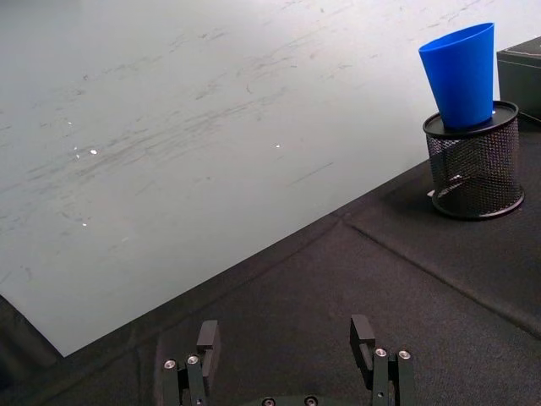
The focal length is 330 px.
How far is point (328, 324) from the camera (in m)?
0.297
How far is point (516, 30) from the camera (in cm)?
78.9
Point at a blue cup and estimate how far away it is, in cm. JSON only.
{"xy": [459, 58], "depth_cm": 29.0}
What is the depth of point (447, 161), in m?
0.339
